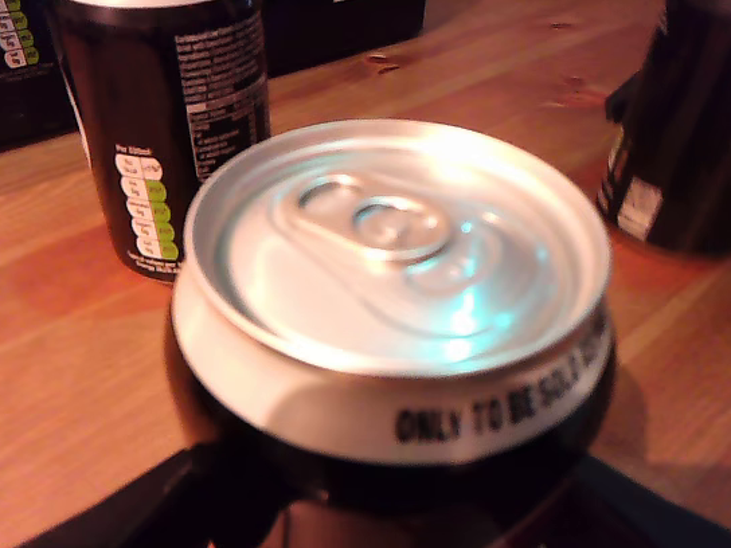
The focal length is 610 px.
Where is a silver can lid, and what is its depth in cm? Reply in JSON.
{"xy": [406, 249], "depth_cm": 7.0}
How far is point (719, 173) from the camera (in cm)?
22.4
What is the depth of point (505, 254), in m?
0.073
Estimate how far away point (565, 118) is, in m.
0.358
